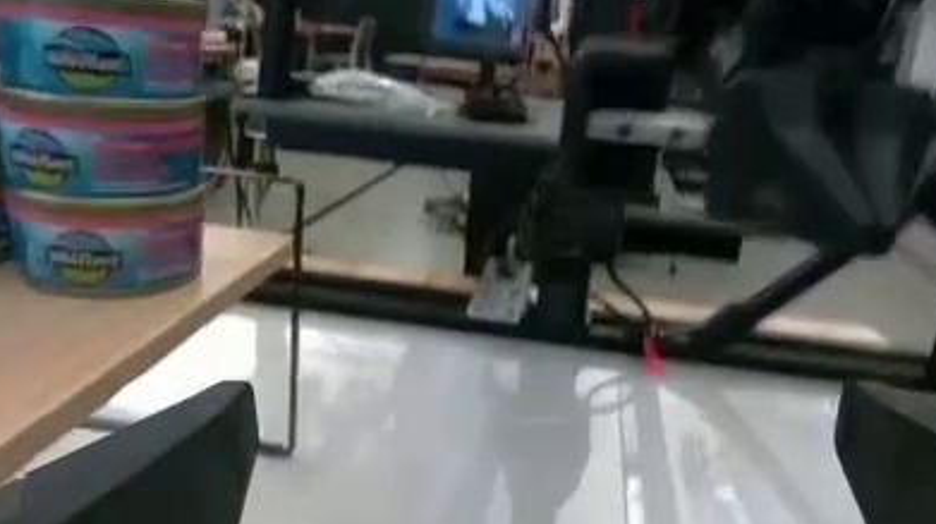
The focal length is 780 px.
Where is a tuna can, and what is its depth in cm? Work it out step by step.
Position in the image: (99, 245)
Opposite edges: (105, 199), (107, 293)
Size in pixels = √((107 − 105)² + (293 − 199)²) = 94 px
Physical size ≈ 4.0 cm
Distance from the camera = focal length × physical size / size in pixels = 780 × 4.0 / 94 = 33.2 cm
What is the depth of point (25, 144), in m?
0.307
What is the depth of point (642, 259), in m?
1.070
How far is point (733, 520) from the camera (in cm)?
47.5
